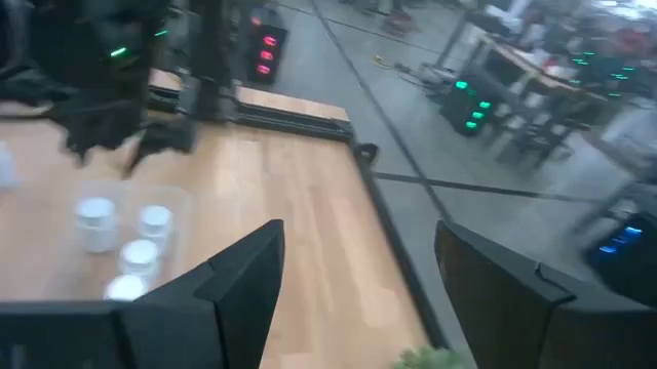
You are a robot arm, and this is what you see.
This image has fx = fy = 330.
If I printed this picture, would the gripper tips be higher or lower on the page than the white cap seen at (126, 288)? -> Higher.
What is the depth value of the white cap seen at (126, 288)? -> 14.3 in.
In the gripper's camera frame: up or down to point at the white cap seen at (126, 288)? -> Down.
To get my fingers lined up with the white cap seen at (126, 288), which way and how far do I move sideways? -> Left by 9.2 in.
